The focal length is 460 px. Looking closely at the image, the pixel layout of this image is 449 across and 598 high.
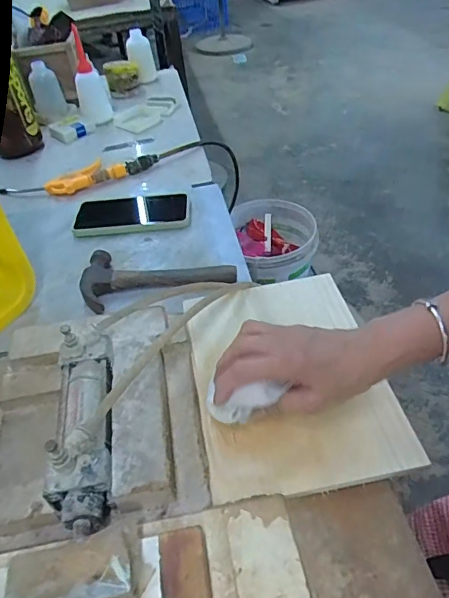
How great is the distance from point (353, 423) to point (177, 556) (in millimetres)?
176

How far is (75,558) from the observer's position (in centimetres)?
30.0

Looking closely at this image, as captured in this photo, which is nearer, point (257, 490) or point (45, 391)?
point (257, 490)

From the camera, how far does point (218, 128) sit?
8.144ft

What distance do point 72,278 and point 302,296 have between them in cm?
30.2

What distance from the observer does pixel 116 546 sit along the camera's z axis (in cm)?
30.1

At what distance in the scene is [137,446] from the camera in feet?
1.173

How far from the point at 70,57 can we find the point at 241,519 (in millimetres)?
1001

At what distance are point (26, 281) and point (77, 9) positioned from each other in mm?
1690

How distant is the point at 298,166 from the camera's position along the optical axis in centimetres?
206.2

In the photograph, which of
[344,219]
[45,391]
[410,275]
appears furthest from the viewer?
[344,219]

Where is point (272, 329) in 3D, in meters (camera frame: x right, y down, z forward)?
(0.041, 0.026, 0.397)

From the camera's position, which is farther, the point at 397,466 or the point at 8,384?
the point at 8,384

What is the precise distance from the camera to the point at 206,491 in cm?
36.1

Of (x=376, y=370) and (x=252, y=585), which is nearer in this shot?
(x=252, y=585)

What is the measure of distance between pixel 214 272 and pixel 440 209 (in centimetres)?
149.5

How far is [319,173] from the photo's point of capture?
2.015 meters

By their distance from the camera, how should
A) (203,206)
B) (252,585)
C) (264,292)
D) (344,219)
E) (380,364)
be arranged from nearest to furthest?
(252,585) < (380,364) < (264,292) < (203,206) < (344,219)

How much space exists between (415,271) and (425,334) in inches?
50.26

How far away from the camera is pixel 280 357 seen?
36.5 cm

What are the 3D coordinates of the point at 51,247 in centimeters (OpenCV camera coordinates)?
(-24.5, -7.3, 65.6)

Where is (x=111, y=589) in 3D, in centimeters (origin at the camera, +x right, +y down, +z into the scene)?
(-6.9, 17.8, 28.4)

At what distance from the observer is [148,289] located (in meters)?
0.566
